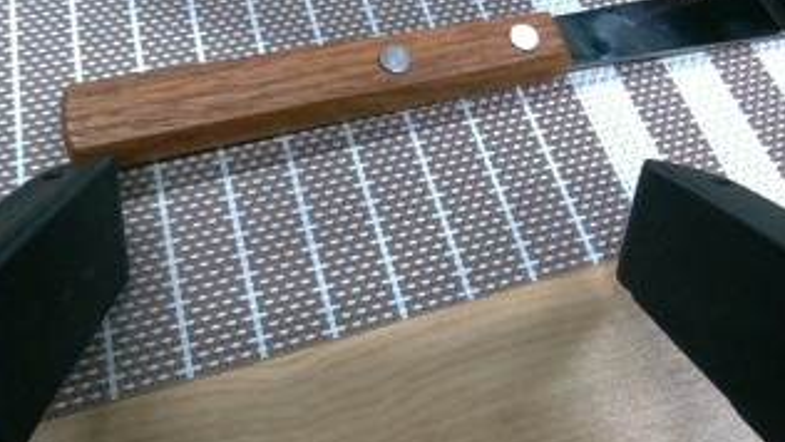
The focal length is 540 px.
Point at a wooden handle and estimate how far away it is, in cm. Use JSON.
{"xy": [167, 112], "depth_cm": 9.8}
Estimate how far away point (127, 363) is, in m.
0.092
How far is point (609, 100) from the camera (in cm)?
11.5
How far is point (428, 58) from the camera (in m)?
0.106
